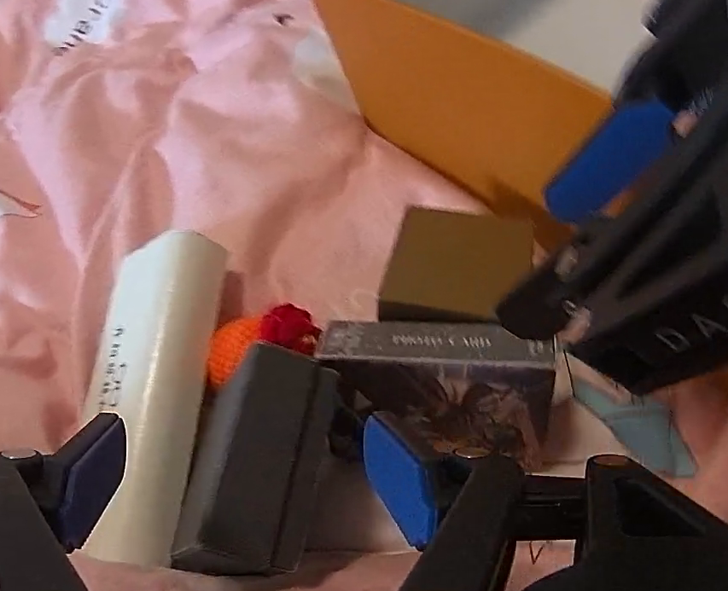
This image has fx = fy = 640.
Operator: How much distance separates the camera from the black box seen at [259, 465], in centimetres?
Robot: 19.6 centimetres.
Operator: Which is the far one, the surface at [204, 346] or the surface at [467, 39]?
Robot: The surface at [204, 346].
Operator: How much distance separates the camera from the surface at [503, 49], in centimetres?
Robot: 22.2 centimetres.
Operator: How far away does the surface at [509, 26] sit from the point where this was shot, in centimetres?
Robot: 40.0 centimetres.
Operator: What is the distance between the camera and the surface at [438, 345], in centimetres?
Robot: 22.9 centimetres.
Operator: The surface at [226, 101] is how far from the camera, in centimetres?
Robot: 38.2 centimetres.
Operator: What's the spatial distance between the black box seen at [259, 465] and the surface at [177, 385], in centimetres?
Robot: 8.4 centimetres.
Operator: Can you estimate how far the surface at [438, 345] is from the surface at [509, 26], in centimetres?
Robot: 27.2 centimetres.
